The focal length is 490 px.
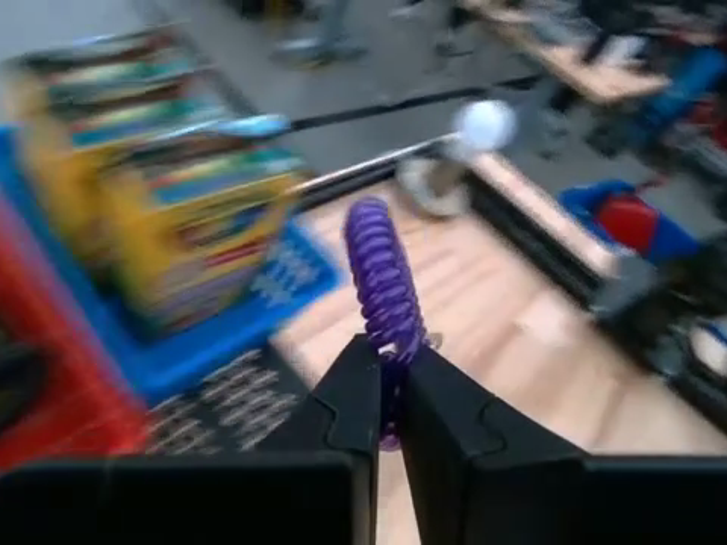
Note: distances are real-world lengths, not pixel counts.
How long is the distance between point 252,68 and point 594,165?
2135 millimetres

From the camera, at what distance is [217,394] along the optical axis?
0.787 feet

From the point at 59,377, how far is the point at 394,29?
3.833 meters

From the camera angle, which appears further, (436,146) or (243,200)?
(436,146)

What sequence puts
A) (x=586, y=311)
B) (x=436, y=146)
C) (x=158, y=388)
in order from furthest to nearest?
(x=436, y=146) > (x=586, y=311) > (x=158, y=388)

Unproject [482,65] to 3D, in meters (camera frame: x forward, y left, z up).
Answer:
(3.521, -0.840, 1.468)

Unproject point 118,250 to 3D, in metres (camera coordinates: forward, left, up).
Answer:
(0.192, 0.098, 0.009)

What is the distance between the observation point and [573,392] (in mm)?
544

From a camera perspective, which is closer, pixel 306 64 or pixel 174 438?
pixel 174 438

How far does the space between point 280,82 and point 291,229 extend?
2.454 meters

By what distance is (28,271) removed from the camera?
0.182 meters

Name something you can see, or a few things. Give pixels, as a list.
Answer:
- purple coiled band [383,303]

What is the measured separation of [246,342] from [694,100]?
3432mm

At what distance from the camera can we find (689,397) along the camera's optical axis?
61.0 cm

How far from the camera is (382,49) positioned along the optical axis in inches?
128.79

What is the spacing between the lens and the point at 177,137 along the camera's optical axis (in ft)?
0.635

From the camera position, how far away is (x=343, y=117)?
8.167 ft

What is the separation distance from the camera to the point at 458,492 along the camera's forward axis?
6.2 centimetres
